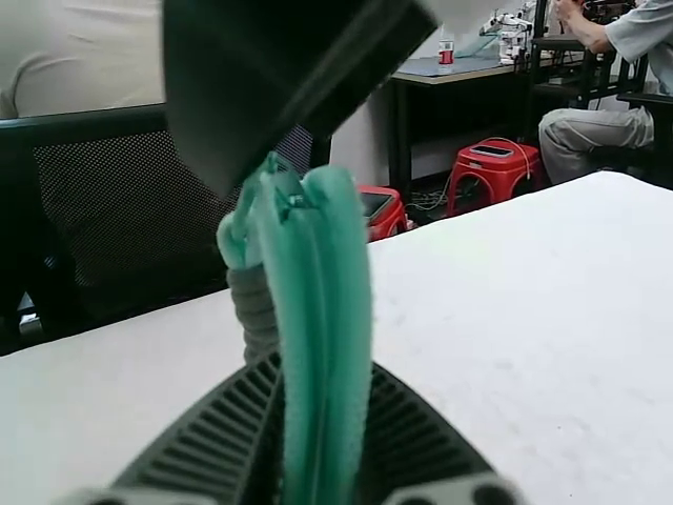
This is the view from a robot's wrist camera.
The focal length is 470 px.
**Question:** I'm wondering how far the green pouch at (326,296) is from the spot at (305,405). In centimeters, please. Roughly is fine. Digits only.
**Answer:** 2

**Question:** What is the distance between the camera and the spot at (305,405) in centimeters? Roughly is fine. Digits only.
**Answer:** 10

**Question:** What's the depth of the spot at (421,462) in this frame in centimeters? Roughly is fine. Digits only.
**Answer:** 9

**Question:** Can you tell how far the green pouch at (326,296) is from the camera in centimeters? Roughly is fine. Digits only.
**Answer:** 9

